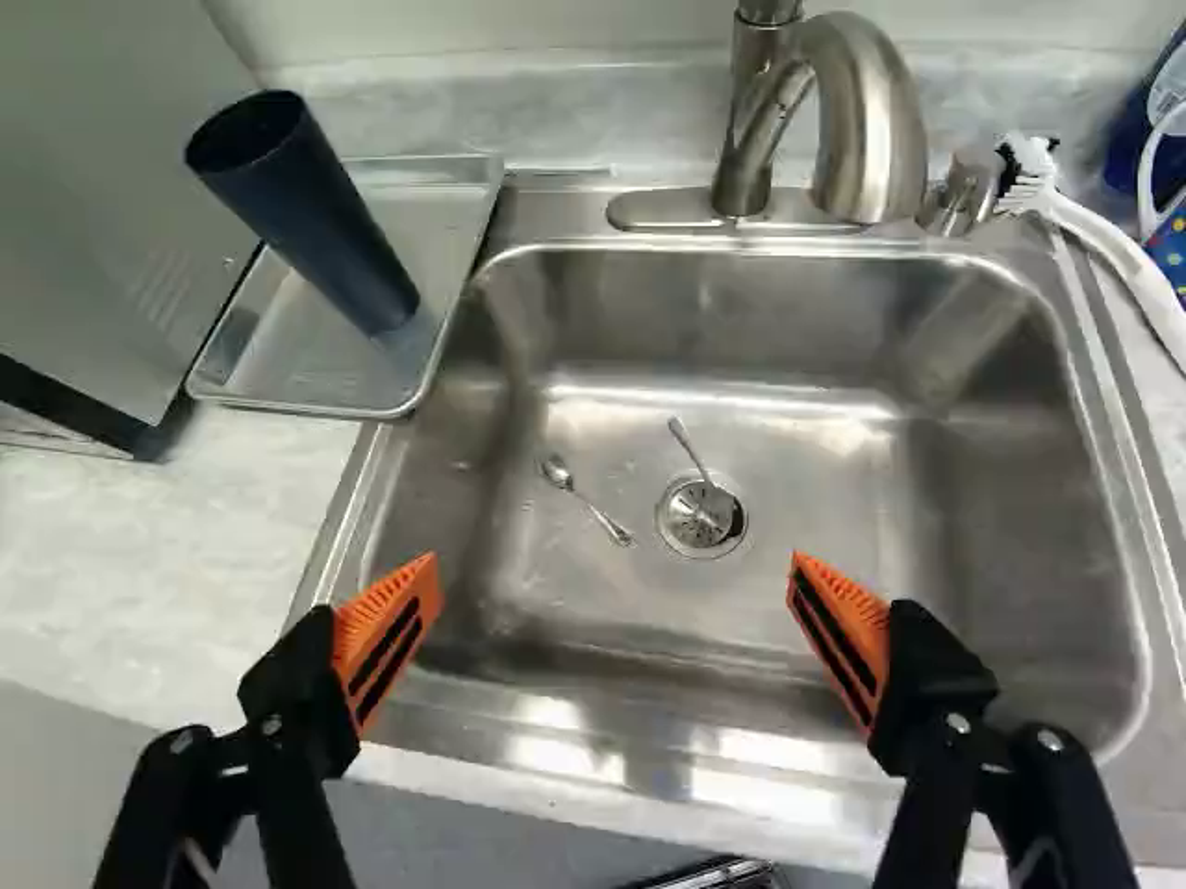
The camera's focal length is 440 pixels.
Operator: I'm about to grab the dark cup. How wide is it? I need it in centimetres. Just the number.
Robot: 7.6
